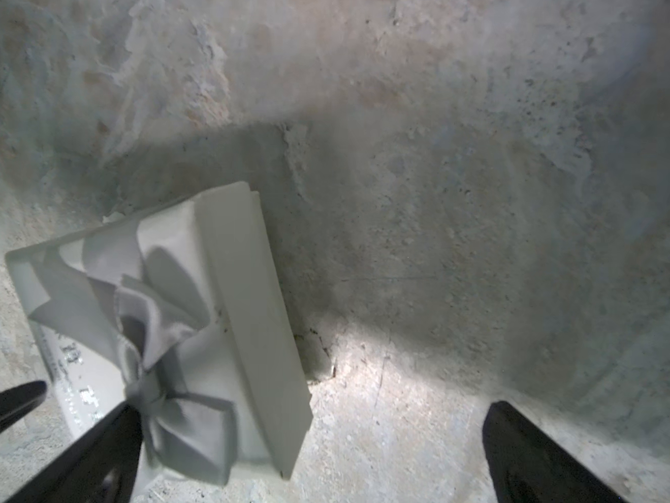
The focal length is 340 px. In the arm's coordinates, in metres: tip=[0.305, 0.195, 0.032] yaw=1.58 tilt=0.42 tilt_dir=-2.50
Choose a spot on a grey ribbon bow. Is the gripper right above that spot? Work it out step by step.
Grey ribbon bow: pixel (156, 348)
Spot straight below the gripper: (330, 367)
Offset right in the picture ≈ -0.035 m
Offset up in the picture ≈ 0.024 m
Picture right, in the arm's axes = (cos(yaw), sin(yaw)) = (cos(1.58), sin(1.58)) = (-0.009, 1.000)
Picture up, in the arm's axes = (-sin(yaw), cos(yaw)) = (-1.000, -0.009)
Move = offset right × picture right + offset up × picture up = -0.035 × (-0.009, 1.000) + 0.024 × (-1.000, -0.009) = (-0.024, -0.035) m
Target = tip + move = (0.305, 0.195) + (-0.024, -0.035) = (0.281, 0.160) m
Length of the move = √((-0.024)² + (-0.035)²) = 0.042 m
Lined up (within 0.02 m)? 0.042 ≥ 0.02, so no
